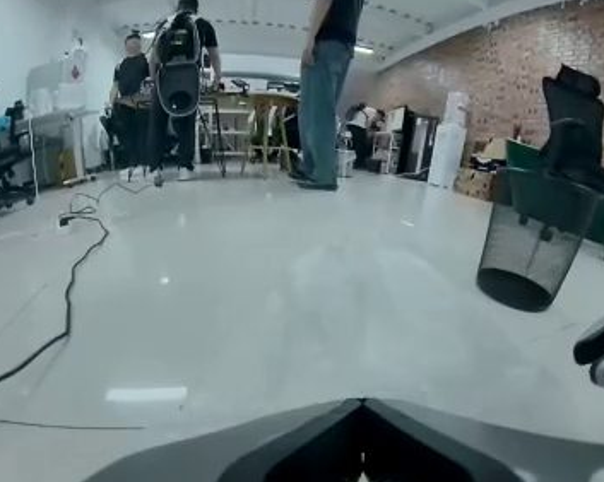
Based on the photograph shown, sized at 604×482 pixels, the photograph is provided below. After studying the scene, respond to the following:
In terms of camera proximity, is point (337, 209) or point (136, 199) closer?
point (337, 209)

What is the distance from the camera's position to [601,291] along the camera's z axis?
18.21 inches

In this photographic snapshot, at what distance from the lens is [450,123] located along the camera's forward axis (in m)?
2.85

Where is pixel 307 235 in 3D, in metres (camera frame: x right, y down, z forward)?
(0.015, -0.019, 0.812)

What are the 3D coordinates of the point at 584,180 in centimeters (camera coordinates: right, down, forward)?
(132.3, -36.6, 79.8)

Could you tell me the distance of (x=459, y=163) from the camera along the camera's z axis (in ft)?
9.64

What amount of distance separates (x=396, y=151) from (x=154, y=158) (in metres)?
3.55

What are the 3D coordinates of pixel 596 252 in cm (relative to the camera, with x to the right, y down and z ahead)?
(159.7, -0.8, 86.6)

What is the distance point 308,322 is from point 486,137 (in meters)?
3.48

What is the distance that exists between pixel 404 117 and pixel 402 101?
1029 millimetres

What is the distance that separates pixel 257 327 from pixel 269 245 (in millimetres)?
358

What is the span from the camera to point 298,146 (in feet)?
9.56

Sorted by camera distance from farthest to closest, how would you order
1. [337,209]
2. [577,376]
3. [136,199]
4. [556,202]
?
[136,199] > [337,209] > [556,202] > [577,376]

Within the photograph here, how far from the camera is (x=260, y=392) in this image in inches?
10.45

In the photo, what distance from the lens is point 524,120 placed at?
2.08m

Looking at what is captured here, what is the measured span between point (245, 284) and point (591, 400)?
2.018 feet

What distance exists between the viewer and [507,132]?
2.32 m

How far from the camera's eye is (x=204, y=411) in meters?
0.24

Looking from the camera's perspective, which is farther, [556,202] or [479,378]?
[556,202]

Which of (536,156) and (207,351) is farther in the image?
(536,156)

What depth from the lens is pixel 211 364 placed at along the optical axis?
307 mm

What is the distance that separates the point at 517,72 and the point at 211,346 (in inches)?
145.63

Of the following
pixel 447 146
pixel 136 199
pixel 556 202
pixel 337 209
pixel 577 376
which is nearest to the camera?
pixel 577 376
